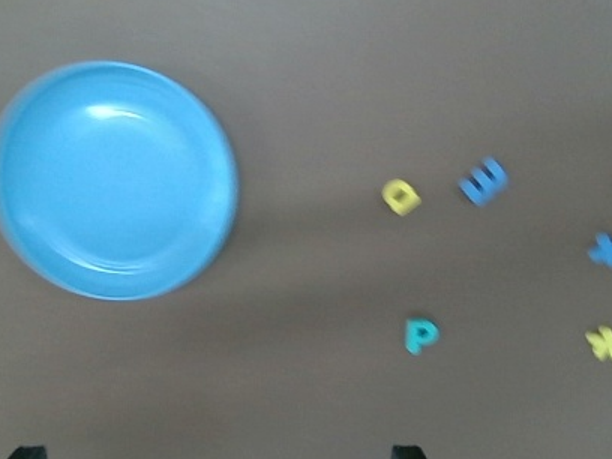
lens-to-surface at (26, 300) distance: 50cm
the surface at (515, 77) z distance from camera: 51cm
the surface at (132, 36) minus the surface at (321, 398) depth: -9cm
